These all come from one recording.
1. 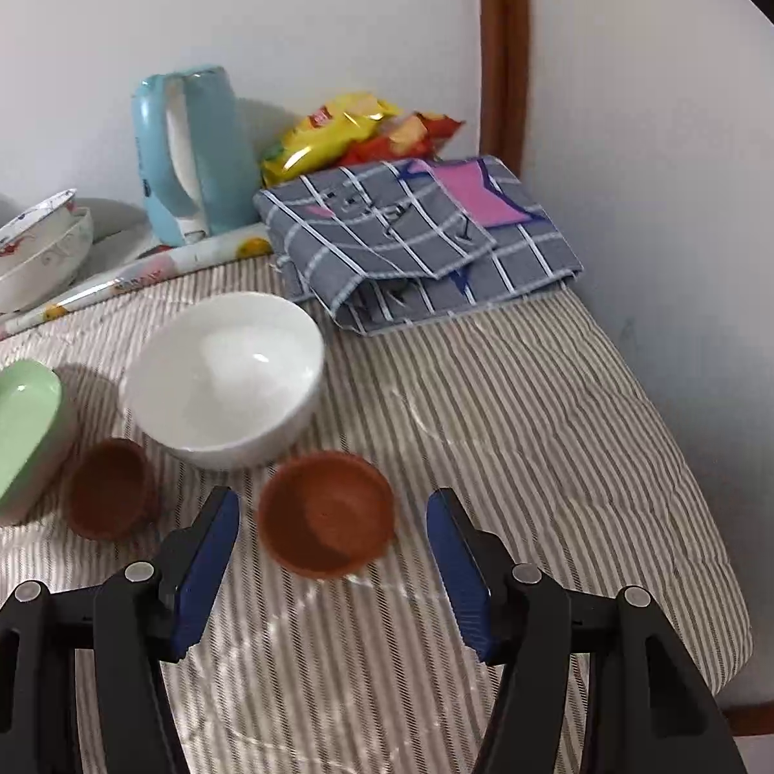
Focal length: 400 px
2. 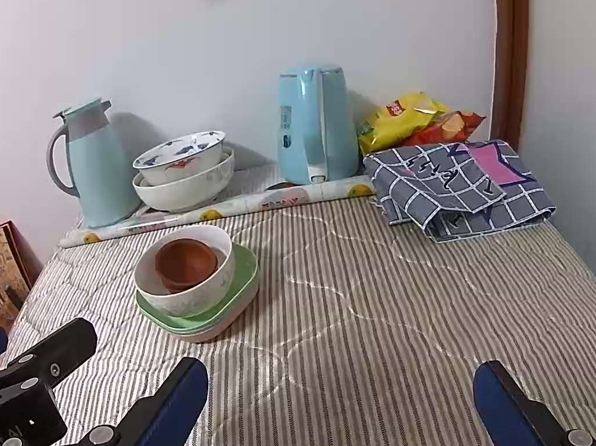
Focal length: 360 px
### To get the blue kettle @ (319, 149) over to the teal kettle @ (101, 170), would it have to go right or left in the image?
Left

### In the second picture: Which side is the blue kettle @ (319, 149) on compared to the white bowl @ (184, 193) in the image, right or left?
Right

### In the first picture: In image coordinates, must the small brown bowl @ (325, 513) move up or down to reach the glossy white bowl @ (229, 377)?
Up

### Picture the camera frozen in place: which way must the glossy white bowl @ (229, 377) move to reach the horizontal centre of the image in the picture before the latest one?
Right

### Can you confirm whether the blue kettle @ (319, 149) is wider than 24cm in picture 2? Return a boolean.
False

